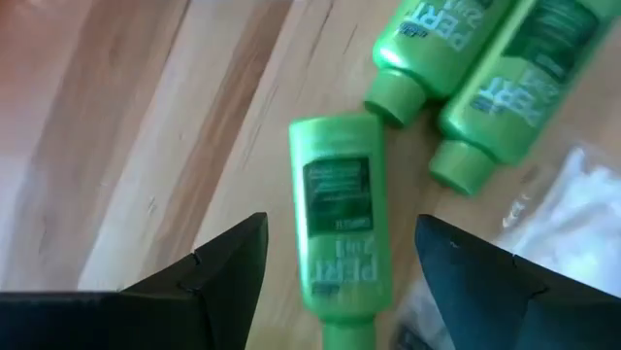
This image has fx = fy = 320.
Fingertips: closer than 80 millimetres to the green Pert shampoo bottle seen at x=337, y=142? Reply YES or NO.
YES.

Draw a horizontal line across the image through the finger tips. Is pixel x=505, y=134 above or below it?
Above.

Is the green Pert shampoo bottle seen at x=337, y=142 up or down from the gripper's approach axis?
Up.

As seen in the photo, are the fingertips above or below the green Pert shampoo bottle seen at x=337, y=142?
Below.

